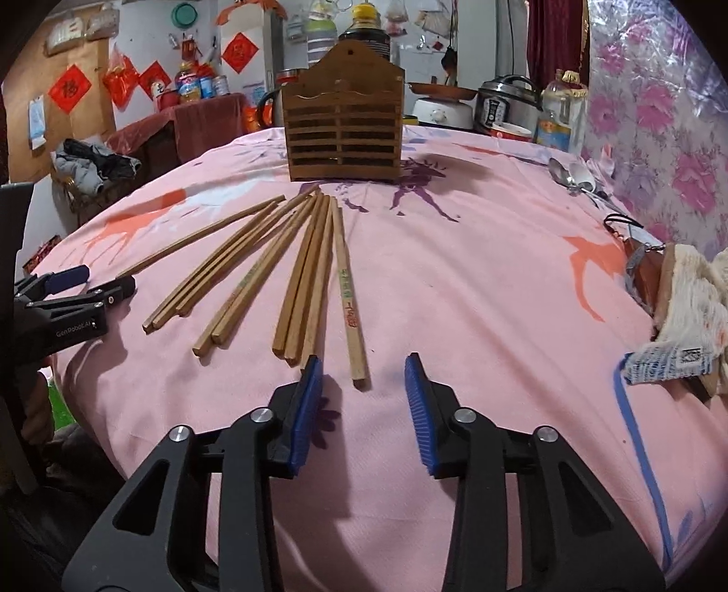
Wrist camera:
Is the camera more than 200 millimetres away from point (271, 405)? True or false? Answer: false
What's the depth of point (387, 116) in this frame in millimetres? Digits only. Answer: 275
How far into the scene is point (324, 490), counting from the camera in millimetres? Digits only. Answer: 82
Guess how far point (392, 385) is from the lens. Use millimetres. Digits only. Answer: 120
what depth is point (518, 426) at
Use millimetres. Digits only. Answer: 98
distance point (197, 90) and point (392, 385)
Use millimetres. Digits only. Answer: 2184
